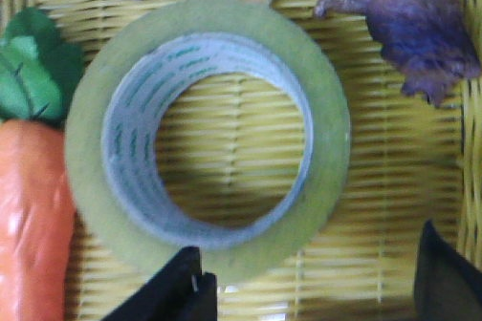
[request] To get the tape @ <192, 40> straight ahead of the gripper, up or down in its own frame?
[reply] up
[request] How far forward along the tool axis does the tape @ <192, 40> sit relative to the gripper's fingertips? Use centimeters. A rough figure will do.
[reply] about 9 centimeters
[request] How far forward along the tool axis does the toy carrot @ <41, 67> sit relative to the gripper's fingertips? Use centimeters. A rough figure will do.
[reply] about 10 centimeters
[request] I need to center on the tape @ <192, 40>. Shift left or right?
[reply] left
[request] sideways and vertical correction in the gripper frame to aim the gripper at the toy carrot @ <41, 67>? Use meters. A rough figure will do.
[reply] 0.12 meters left / 0.03 meters up
